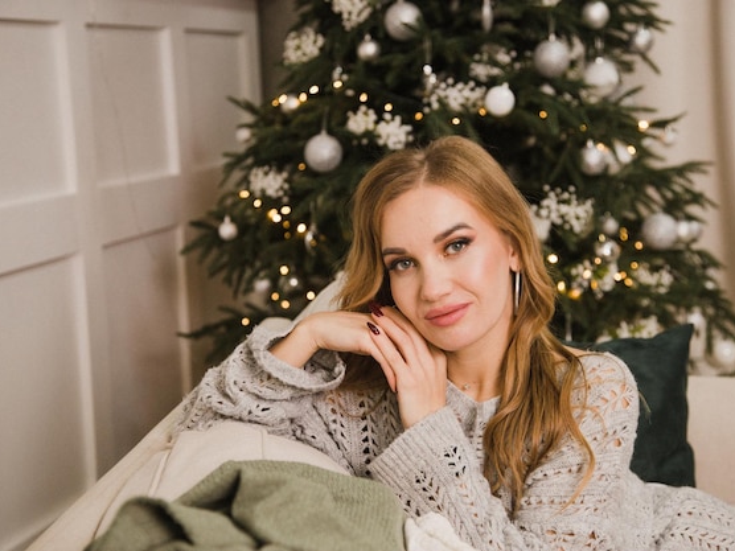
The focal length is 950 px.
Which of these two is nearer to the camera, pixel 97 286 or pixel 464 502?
pixel 464 502

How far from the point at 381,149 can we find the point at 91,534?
1.61 metres

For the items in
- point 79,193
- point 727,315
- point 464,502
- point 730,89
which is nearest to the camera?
point 464,502

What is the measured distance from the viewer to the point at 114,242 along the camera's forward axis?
270cm

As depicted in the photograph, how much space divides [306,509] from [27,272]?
146 cm

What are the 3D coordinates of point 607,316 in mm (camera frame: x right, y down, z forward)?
(696, 119, 2729)

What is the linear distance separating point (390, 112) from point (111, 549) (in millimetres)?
1866

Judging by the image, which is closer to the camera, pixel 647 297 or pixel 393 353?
pixel 393 353

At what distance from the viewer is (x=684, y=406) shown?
189cm

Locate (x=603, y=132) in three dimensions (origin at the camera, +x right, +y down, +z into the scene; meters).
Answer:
(0.66, -0.40, 2.62)

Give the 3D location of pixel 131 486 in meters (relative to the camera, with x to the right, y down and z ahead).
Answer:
(-0.34, 0.30, 1.35)

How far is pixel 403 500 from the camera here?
4.84ft

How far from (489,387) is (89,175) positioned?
137 centimetres

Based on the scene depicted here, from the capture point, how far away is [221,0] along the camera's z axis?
3.47 metres

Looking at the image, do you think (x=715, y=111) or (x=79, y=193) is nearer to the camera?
(x=79, y=193)

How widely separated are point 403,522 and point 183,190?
213cm

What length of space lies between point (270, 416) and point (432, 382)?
280 mm

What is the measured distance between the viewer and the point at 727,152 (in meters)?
3.62

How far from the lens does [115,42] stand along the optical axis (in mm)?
2716

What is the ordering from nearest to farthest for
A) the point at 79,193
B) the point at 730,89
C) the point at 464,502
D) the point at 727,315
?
the point at 464,502
the point at 79,193
the point at 727,315
the point at 730,89

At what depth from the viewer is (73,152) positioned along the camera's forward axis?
2468mm

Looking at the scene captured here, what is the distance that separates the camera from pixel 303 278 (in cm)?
286

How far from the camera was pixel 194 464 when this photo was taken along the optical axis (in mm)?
1339
